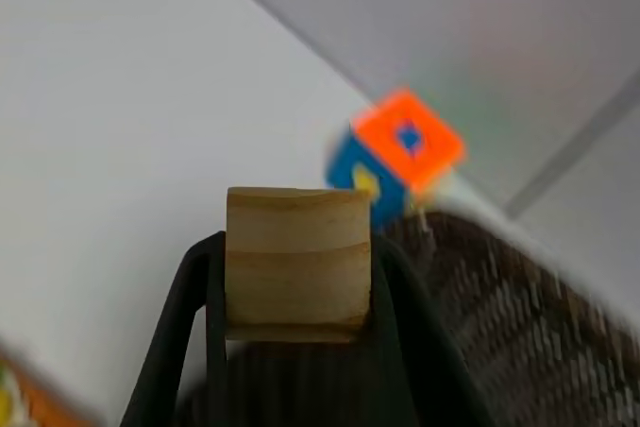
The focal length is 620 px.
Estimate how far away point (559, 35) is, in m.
0.348
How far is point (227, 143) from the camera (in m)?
0.438
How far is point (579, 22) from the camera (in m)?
0.336
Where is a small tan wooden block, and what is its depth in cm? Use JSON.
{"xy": [297, 230], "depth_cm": 11.7}
